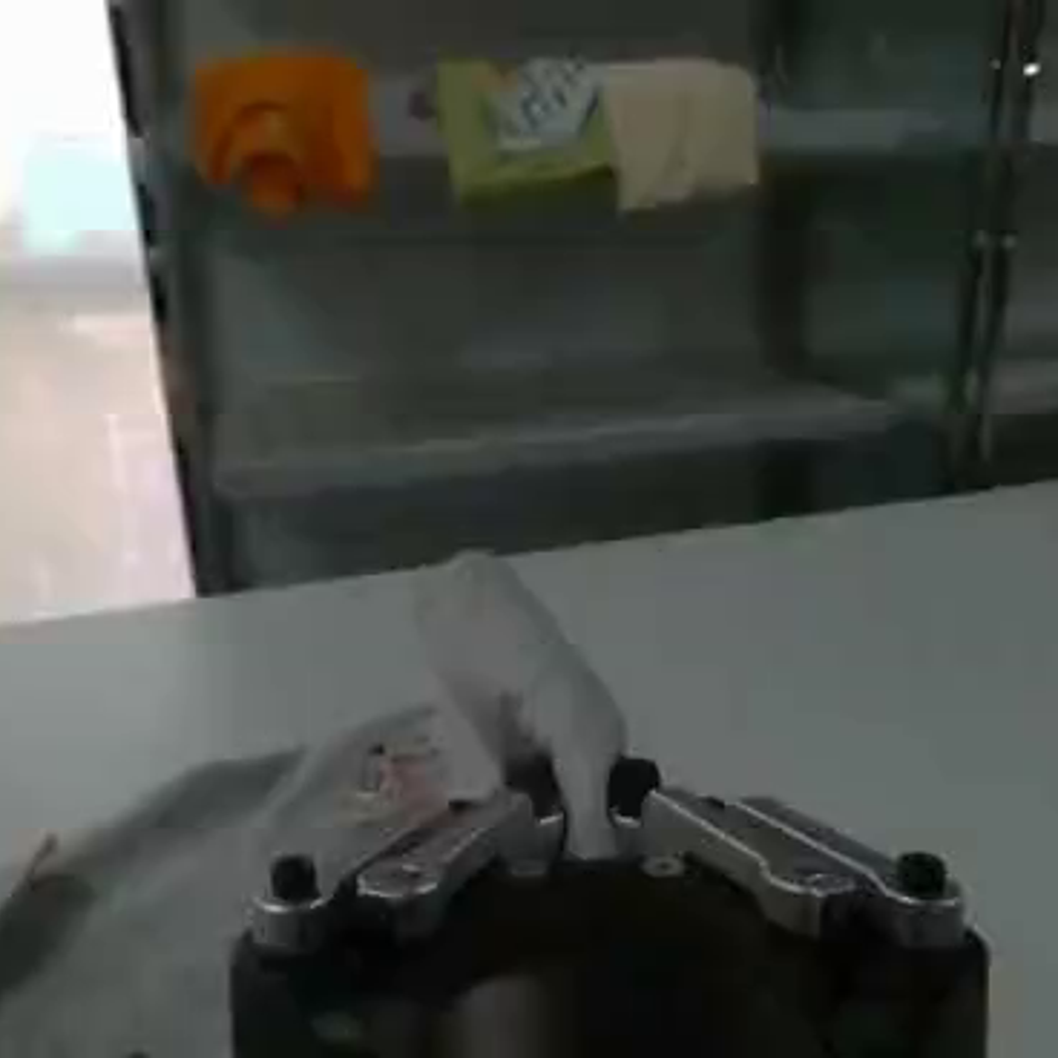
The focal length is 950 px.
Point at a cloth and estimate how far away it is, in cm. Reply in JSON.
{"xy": [679, 104], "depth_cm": 109.7}
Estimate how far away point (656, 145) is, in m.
1.09
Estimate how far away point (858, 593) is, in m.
0.55
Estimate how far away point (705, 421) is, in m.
1.22
